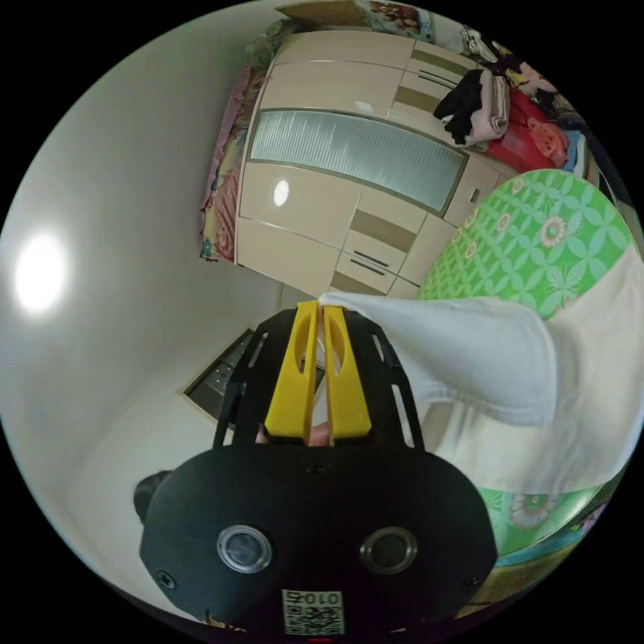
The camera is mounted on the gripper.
Query: The point at x=254, y=247 or the point at x=202, y=414, which one's closer?
Result: point at x=254, y=247
Query: Estimate the distance between the camera and the point at x=224, y=377. Report lengths in millimeters. Just the number.
Result: 2346
Query: Tell me how far into the scene the point at x=397, y=206 sits, measured from the camera. Report lengths in millimeters. Just the number.
Result: 967
Query: How far do you reckon the point at x=202, y=414 is from the point at x=224, y=377 (millimeters)? Just the number.
Result: 611
Query: Are the camera and the point at x=447, y=199 more than 450 mm apart?
Result: yes
